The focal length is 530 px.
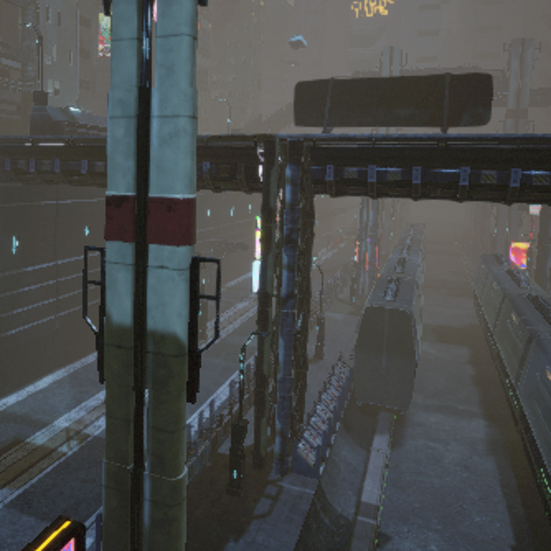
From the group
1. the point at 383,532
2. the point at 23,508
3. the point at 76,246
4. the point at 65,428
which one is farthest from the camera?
the point at 76,246

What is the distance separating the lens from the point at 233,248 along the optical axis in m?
45.6

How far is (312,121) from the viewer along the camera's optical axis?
23125 mm

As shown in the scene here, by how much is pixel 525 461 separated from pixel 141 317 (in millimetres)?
20204

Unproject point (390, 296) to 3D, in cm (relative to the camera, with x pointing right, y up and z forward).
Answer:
(532, -83, 2679)

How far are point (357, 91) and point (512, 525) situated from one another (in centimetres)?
1706

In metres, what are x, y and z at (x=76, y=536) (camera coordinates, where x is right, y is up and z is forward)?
(-3.40, -4.37, 9.06)

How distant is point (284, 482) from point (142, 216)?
40.2 feet

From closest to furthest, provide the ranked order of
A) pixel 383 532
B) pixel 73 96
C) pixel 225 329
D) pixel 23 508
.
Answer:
pixel 23 508, pixel 383 532, pixel 225 329, pixel 73 96

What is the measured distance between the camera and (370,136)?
16518 millimetres

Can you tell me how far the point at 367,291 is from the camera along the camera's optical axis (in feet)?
159

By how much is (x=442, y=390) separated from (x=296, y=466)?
15.0 metres

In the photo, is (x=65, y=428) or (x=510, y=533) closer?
(x=510, y=533)

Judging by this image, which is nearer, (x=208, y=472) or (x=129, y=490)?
(x=129, y=490)

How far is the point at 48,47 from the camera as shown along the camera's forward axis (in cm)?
4039

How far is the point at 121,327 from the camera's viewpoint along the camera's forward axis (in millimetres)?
12353

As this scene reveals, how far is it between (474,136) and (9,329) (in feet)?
67.9

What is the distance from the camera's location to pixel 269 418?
21269 millimetres

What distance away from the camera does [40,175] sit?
2116 cm

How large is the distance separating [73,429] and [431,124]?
19297 mm

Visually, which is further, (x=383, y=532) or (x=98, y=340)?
(x=383, y=532)

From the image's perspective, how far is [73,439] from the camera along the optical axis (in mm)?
21089

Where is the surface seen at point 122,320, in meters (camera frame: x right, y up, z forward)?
(-3.65, -1.05, 12.31)
